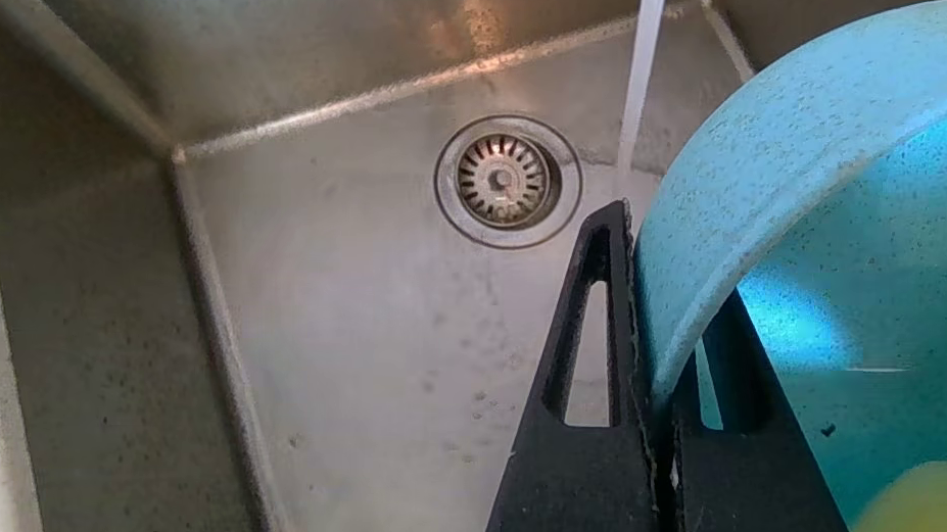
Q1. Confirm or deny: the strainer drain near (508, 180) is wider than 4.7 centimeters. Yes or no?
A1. yes

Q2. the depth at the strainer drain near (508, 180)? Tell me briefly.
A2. The depth is 53.7 centimeters.

